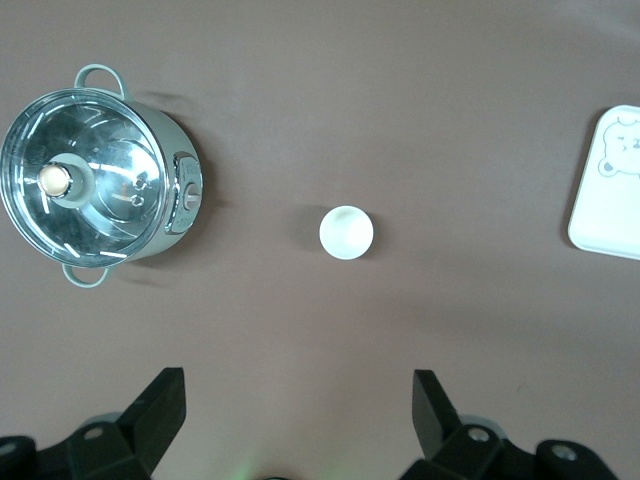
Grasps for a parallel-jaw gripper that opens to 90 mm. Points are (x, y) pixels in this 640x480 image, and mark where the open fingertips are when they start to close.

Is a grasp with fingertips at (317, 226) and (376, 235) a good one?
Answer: Yes

